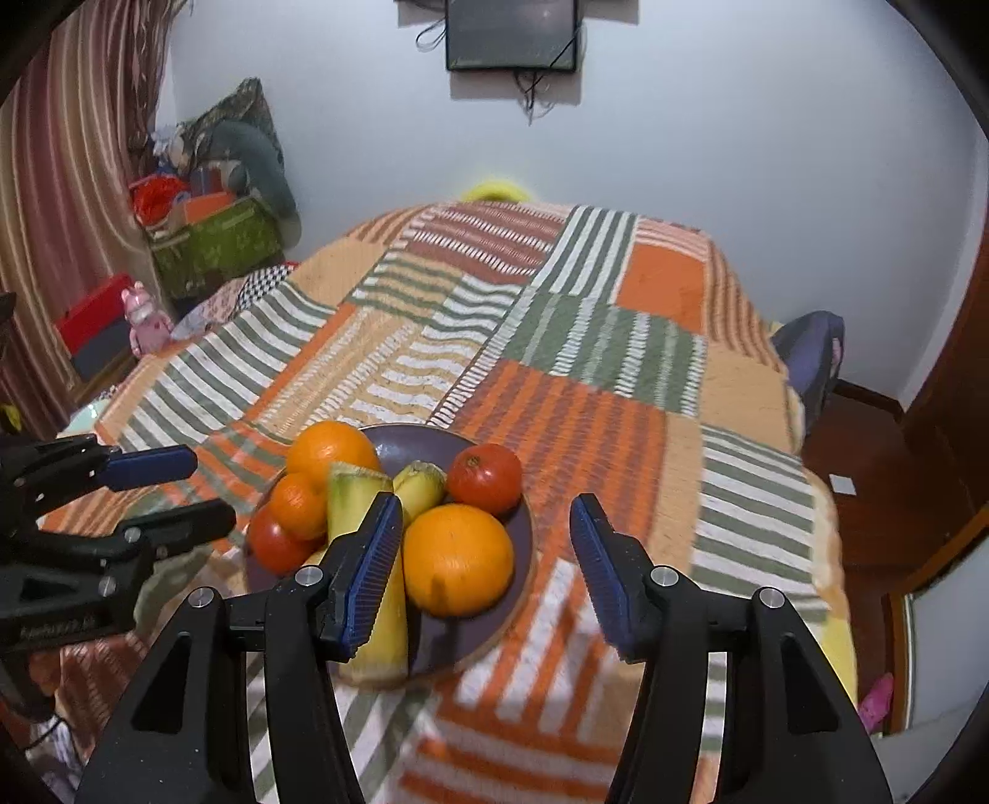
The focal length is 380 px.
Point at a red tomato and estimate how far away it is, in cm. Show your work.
Position in the image: (486, 473)
Endpoints: (452, 464), (522, 488)
Size in pixels = √((522 − 452)² + (488 − 464)²) = 74 px
Actual size ≈ 4.5 cm
Depth = focal length × actual size ÷ size in pixels = 380 × 4.5 ÷ 74 = 23.1 cm
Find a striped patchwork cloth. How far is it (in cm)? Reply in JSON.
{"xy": [602, 344], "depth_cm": 37.9}
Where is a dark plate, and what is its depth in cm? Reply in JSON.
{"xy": [441, 645], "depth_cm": 18.2}
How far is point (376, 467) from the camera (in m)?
0.232
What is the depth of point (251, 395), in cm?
35.2
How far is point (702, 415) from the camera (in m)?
0.329
